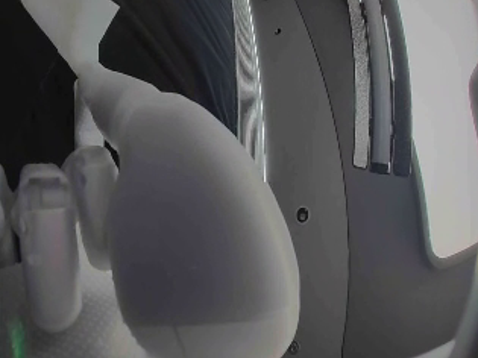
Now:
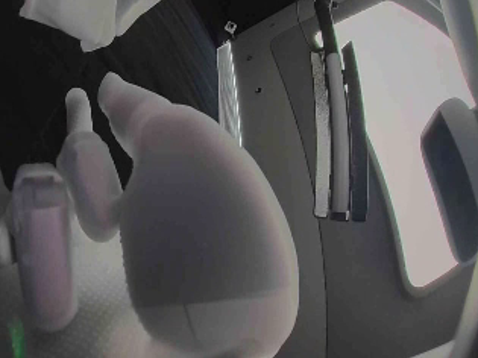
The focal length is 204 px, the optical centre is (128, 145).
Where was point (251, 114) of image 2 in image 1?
[270, 56]
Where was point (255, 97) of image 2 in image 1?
[275, 39]
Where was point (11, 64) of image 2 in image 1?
[1, 16]
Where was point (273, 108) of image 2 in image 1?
[294, 50]
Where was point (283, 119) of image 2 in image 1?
[304, 62]
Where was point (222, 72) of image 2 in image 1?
[237, 13]
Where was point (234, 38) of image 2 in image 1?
out of view
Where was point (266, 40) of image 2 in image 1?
out of view
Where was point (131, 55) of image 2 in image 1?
out of view
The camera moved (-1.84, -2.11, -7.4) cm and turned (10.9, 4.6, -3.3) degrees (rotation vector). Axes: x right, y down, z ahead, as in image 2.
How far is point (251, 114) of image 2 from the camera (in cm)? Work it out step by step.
Match in image 1: (270, 56)
Lens distortion: too large to triangulate
Depth ≈ 185.0 cm
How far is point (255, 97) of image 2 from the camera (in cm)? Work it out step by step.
Match in image 1: (275, 39)
Lens distortion: too large to triangulate
Depth ≈ 189.1 cm
